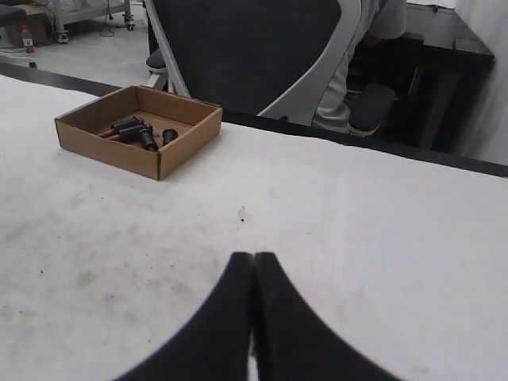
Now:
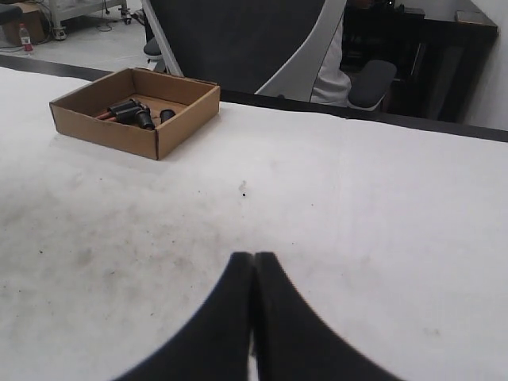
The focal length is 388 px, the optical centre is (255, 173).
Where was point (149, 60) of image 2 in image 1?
[151, 72]
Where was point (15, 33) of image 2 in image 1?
[18, 35]
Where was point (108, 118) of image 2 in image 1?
[111, 136]
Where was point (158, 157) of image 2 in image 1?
[159, 178]
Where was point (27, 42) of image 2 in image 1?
[29, 44]
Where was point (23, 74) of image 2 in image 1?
[28, 85]
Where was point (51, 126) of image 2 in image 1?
[54, 141]
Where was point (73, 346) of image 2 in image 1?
[71, 370]
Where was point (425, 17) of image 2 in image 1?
[424, 42]
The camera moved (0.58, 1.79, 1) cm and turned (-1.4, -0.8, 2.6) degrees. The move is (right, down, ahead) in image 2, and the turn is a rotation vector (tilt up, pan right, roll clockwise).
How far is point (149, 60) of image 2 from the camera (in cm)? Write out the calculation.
Match in image 1: (151, 72)
Lens distortion: small
Without the rotation = (151, 72) rotated by (1.4, 0.8, -2.6) degrees = (151, 67)
Disparity in y = 67 − 60 = 7 px, too small to triangulate
Estimated depth ≈ 107.7 cm
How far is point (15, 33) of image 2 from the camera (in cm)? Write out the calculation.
Match in image 1: (18, 35)
Lens distortion: small
Without the rotation = (18, 35) rotated by (1.4, 0.8, -2.6) degrees = (17, 36)
Disparity in y = 36 − 33 = 3 px, too small to triangulate
Estimated depth ≈ 300.8 cm
